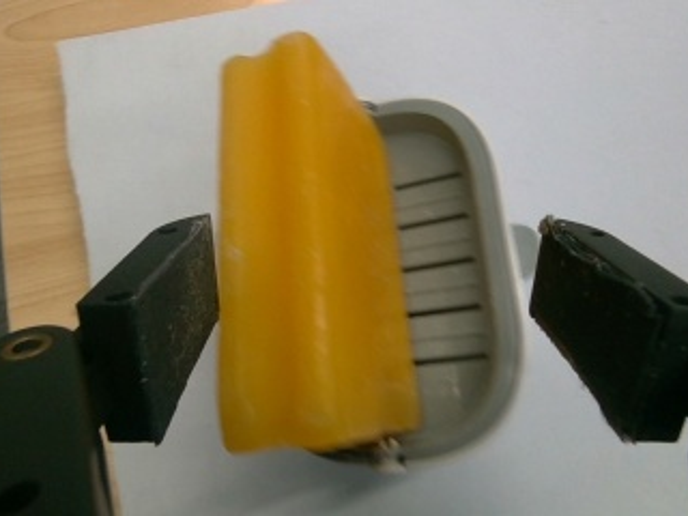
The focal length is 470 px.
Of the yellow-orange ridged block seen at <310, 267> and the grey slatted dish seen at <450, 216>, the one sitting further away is the grey slatted dish.
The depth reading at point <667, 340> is 3 in.
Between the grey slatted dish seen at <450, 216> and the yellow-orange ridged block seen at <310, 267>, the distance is 3 in.
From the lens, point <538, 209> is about 9 in away.
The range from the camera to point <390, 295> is 6 in.
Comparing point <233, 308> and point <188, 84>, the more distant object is point <188, 84>.
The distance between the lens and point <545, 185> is 9 in.
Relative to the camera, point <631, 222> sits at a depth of 9 in.
